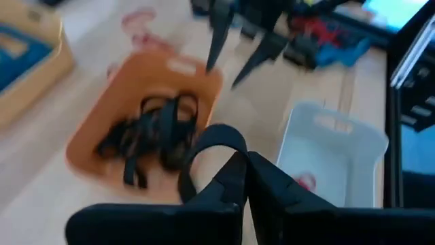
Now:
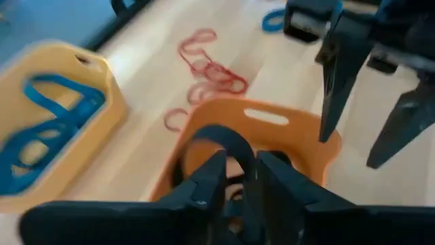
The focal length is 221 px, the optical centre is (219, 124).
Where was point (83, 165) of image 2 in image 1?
[33, 99]
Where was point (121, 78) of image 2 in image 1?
[69, 37]
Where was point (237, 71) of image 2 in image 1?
[169, 43]
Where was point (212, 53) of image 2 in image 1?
[150, 28]
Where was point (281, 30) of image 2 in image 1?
[206, 18]
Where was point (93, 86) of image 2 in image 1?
[42, 38]
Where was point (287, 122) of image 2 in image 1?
[194, 69]
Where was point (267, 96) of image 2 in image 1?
hidden
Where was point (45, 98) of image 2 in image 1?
out of view
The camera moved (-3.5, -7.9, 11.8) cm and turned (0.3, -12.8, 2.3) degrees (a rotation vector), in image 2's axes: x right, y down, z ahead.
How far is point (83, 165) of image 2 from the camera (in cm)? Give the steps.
In image 1: (33, 99)
Lens distortion: small
Corrected for the turn = (33, 99) rotated by (-0.3, 12.8, -2.3) degrees = (104, 109)
Disparity in y = 109 − 165 = -56 px
Pixels from centre = 109 − 124 = -15 px
Depth = (focal length × move down − pixels from centre × move ahead) / disparity = (221 × (-7.9) − (-15) × 11.8) / (-56) = (-1745.9 − (-177)) / (-56) = -1568.9 / (-56) = 28.0 cm
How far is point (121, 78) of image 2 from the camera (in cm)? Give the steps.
In image 1: (69, 37)
Lens distortion: small
Corrected for the turn = (69, 37) rotated by (-0.3, 12.8, -2.3) degrees = (130, 53)
Disparity in y = 53 − 78 = -25 px
Pixels from centre = 53 − 124 = -71 px
Depth = (focal length × move down − pixels from centre × move ahead) / disparity = (221 × (-7.9) − (-71) × 11.8) / (-25) = (-1745.9 − (-837.8)) / (-25) = -908.1 / (-25) = 36.3 cm
